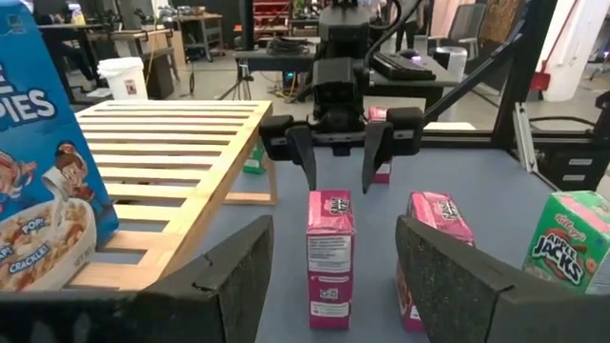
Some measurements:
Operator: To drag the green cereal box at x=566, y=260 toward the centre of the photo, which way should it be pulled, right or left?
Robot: Left
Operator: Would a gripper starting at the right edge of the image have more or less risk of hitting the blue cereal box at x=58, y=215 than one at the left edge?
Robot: Less
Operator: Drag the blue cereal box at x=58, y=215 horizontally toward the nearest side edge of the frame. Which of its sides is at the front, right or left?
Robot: Left
